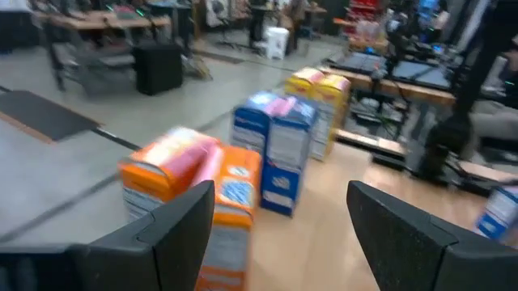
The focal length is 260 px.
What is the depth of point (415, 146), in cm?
78.6
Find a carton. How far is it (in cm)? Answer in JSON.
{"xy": [299, 85], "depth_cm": 40.3}
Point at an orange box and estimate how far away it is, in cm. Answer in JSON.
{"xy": [159, 169], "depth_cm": 17.0}
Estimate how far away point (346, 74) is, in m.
1.697
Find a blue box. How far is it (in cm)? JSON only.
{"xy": [290, 137], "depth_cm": 26.8}
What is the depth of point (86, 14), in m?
2.844
